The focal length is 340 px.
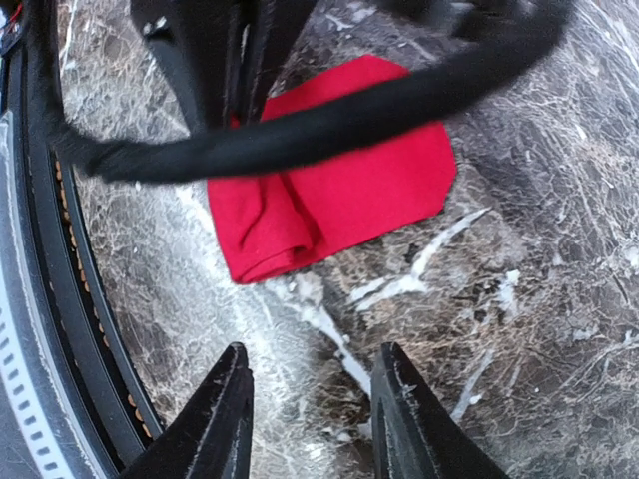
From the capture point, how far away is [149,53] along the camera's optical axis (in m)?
0.18

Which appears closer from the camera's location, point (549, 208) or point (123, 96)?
point (549, 208)

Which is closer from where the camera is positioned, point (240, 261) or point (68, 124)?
point (240, 261)

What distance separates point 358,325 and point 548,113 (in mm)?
141

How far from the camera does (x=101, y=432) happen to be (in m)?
0.14

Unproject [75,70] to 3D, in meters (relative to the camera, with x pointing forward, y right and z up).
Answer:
(0.193, -0.175, 0.127)

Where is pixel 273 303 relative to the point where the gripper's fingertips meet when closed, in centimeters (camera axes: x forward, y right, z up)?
(6.2, -1.6, 0.3)

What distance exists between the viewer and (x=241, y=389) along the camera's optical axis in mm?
73

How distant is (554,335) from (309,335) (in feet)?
0.36

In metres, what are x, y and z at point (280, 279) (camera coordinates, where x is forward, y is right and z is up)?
(0.143, -0.012, -0.017)

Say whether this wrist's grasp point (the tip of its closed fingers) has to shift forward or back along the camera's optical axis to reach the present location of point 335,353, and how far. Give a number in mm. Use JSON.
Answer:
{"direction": "forward", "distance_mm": 54}

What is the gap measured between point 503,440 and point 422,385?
4.12 inches

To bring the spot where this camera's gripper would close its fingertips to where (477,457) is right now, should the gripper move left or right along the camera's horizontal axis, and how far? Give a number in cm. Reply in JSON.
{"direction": "right", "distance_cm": 2.4}

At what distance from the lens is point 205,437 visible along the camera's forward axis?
4.7 cm

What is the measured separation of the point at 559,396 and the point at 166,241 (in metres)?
0.20

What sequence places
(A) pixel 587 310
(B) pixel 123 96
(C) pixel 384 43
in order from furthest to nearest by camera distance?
(B) pixel 123 96 → (C) pixel 384 43 → (A) pixel 587 310

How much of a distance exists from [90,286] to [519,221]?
0.707 feet

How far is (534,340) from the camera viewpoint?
12.2 centimetres

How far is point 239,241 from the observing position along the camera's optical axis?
0.12 meters

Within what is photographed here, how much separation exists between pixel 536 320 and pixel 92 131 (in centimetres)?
26.1

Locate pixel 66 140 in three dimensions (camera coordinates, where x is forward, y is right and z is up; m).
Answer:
(0.180, -0.160, 0.066)

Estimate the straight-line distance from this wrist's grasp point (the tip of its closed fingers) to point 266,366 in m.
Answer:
0.07

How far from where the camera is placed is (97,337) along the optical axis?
0.506 ft

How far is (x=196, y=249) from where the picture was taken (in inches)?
5.97

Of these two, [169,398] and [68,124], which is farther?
[68,124]

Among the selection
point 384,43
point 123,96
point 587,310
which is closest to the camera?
point 587,310

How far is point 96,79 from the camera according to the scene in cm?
18.5
